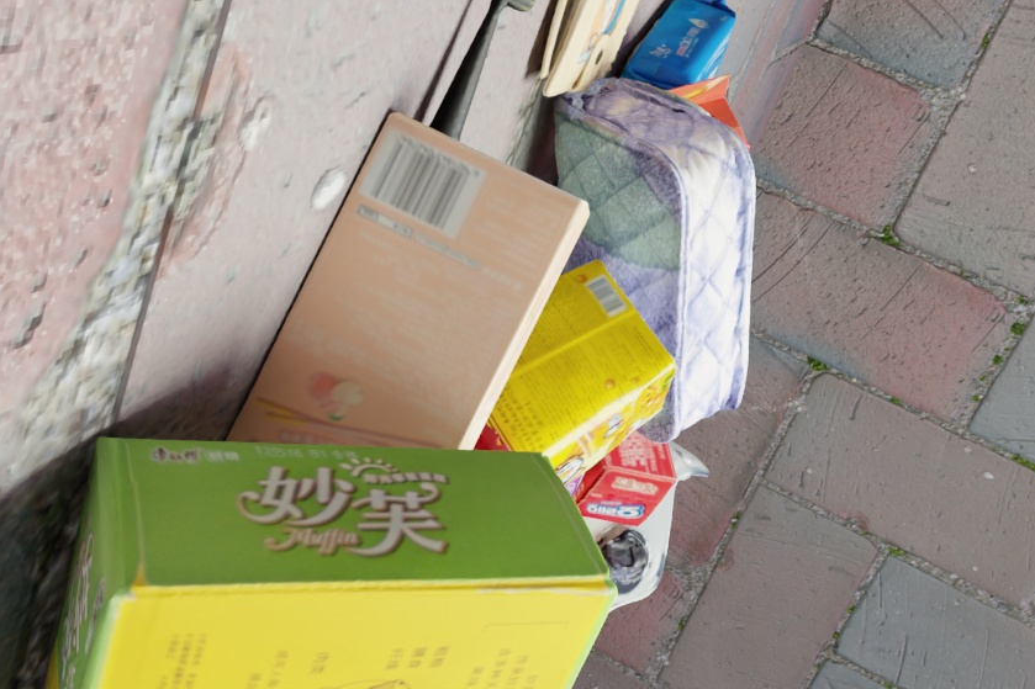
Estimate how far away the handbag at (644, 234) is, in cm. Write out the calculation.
Endpoints: (621, 78), (670, 441)
Real size ≈ 21.7 cm
Apparent size = √((670 - 621)² + (441 - 78)²) = 366 px
Focal length ≈ 1130 px
Depth = focal length × real size / apparent size = 1130 × 21.7 / 366 = 67.0 cm
